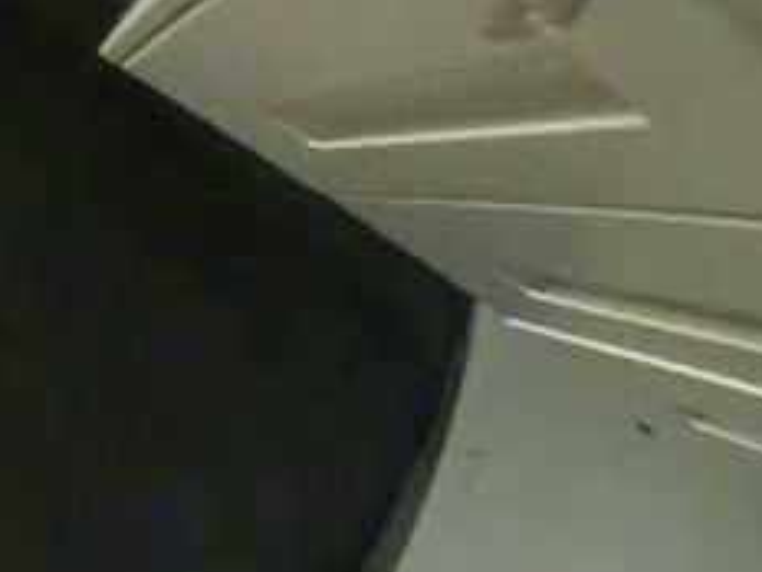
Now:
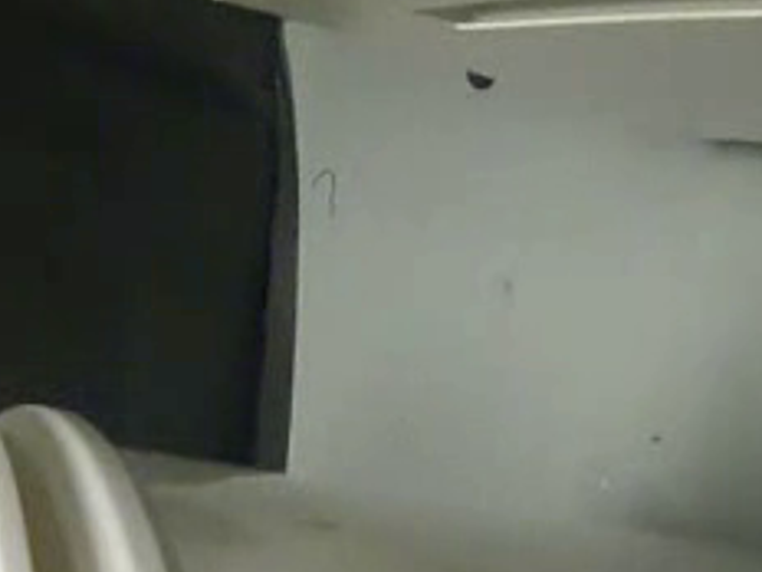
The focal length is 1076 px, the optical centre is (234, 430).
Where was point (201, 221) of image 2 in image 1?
[351, 447]
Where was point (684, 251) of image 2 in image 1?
out of view
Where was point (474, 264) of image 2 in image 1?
out of view
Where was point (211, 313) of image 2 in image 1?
[324, 530]
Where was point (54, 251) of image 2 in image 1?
[216, 429]
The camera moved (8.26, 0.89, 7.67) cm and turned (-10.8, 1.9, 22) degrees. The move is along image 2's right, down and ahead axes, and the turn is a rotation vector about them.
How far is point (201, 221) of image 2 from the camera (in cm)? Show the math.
In image 1: (351, 447)
Lens distortion: too large to triangulate
Depth by eye ≈ 111.0 cm
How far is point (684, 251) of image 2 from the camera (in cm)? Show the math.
In image 1: out of view, so can't triangulate
Depth by eye ≈ 61.9 cm
